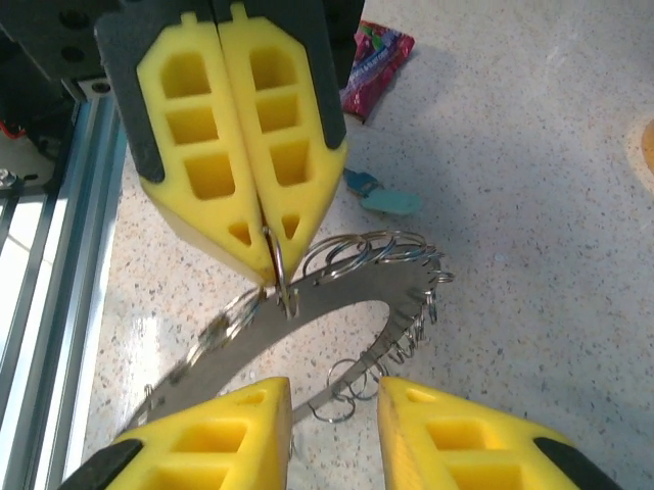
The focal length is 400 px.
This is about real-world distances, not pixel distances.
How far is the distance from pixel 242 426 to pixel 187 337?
0.204 meters

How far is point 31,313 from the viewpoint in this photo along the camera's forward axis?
0.266m

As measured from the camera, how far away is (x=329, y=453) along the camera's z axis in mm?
223

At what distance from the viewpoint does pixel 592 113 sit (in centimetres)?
38.2

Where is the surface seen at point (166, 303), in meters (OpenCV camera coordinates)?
(-0.110, 0.037, 0.270)

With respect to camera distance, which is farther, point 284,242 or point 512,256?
point 512,256

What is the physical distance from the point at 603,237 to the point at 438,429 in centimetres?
30.5

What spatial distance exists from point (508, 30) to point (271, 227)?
0.491m

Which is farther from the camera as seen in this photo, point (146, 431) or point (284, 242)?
point (284, 242)

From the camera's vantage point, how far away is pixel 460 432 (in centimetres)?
7.2

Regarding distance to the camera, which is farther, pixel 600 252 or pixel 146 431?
pixel 600 252

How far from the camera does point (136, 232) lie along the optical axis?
0.987 ft

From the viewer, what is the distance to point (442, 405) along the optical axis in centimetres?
7.4

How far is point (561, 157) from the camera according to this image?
34.9 cm

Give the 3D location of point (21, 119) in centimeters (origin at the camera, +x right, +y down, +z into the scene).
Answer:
(-25.5, -10.8, 32.9)

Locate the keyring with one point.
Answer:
(334, 275)

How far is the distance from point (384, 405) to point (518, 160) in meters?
0.326

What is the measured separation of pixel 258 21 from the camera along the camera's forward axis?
0.094 m
